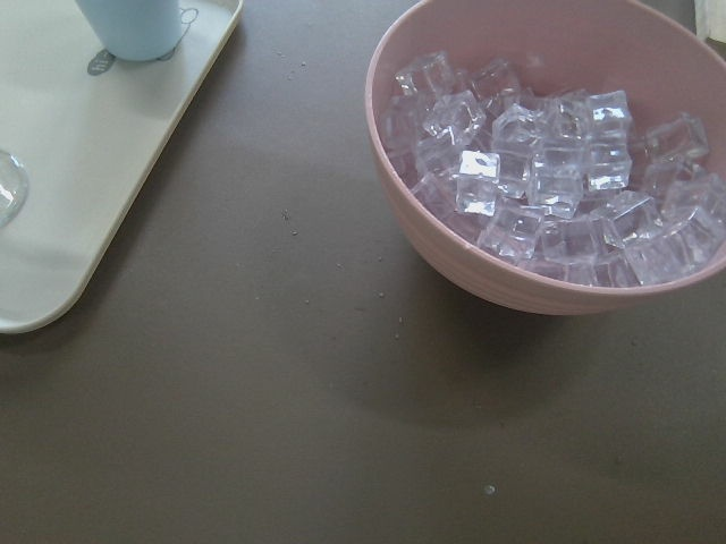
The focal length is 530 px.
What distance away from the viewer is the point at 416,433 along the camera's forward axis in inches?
10.85

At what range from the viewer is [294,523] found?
253 mm

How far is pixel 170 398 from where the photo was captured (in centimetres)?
27.6

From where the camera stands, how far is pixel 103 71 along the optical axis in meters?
0.372

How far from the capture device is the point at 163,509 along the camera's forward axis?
252 mm

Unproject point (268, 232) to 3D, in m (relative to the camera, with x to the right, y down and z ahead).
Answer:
(-0.059, -0.026, 0.325)

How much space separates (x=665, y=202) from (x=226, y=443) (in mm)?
265

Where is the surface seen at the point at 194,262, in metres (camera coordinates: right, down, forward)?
(-0.100, -0.008, 0.313)

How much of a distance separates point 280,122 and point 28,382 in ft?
0.721

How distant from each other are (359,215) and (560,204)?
0.122 m

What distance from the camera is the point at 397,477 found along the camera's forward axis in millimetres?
265

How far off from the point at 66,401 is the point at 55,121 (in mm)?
192

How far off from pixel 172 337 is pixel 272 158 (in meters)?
0.135

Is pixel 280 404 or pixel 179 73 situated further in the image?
pixel 179 73

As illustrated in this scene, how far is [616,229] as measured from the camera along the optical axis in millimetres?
267

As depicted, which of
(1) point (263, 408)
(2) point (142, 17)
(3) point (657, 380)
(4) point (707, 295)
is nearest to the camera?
(1) point (263, 408)

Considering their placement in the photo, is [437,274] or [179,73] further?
[179,73]

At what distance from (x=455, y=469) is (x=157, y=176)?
252mm

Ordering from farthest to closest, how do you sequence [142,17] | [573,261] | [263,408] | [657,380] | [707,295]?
1. [142,17]
2. [707,295]
3. [657,380]
4. [263,408]
5. [573,261]

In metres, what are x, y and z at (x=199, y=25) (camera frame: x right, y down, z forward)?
(-0.124, -0.189, 0.399)

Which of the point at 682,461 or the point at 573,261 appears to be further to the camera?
the point at 682,461

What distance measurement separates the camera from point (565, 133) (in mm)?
290

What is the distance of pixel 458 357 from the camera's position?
0.972 feet
